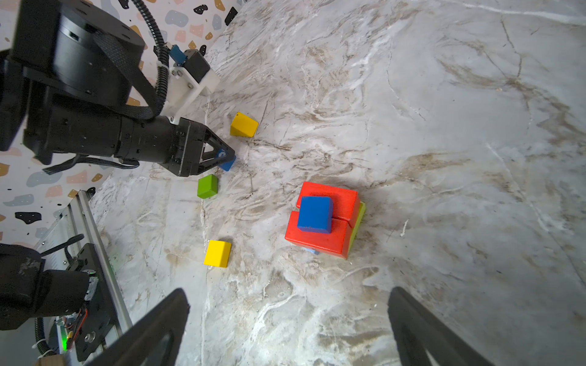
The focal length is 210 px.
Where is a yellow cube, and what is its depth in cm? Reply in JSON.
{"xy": [218, 248], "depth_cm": 27.7}
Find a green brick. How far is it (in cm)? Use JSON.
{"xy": [208, 182], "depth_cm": 33.8}
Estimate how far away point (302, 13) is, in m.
0.46
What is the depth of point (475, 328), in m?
0.16
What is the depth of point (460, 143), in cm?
22.3
